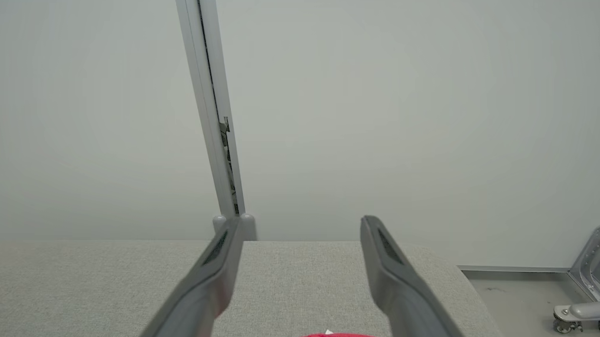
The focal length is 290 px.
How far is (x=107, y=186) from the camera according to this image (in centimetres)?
72.0

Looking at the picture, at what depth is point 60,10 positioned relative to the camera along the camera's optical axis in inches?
21.30

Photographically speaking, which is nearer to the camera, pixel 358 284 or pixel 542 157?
pixel 358 284

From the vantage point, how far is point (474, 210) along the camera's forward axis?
2.393 ft

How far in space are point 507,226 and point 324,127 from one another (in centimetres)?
55.1

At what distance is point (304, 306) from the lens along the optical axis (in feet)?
1.187

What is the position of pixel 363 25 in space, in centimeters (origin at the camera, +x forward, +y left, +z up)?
(55.1, -11.8, 26.8)

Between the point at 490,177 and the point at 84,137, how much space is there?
0.952m

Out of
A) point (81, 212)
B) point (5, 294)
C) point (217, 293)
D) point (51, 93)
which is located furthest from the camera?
point (81, 212)

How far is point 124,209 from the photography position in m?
0.751

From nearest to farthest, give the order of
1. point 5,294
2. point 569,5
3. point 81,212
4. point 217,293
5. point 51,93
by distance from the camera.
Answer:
point 217,293, point 5,294, point 569,5, point 51,93, point 81,212

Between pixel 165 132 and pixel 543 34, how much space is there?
0.789 metres

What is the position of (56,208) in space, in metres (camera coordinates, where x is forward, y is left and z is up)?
(0.753, 0.653, -0.107)

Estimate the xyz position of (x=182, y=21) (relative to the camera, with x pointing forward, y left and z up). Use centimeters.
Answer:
(55.5, 22.4, 28.1)

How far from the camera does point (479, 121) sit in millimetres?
622

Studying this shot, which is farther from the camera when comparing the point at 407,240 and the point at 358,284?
the point at 407,240

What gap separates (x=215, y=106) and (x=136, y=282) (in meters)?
0.387

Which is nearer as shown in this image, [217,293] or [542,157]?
[217,293]

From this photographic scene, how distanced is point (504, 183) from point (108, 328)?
0.812 m

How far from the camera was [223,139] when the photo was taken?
681mm

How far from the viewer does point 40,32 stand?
557 millimetres

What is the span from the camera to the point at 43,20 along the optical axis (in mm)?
548

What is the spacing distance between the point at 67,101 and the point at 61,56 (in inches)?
3.74
